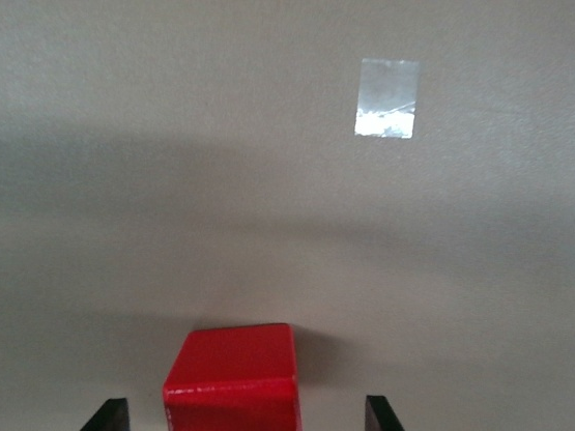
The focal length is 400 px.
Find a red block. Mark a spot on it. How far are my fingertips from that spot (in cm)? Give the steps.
Where the fingertips would meet: pixel (249, 405), depth ≈ 16.4 cm
Red block: pixel (231, 394), depth ≈ 14.0 cm
Forward = object depth - fingertip depth = 14.0 - 16.4 = -2.4 cm
Right of the fingertips ≈ -0.5 cm
Down from the fingertips ≈ -1.3 cm
Straight-line distance = √(forward² + right² + down²) = √((-2.4)² + (-0.5)² + (-1.3)²) = 2.8 cm
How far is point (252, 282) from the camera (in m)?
0.177
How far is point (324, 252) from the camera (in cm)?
17.4
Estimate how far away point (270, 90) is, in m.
0.157
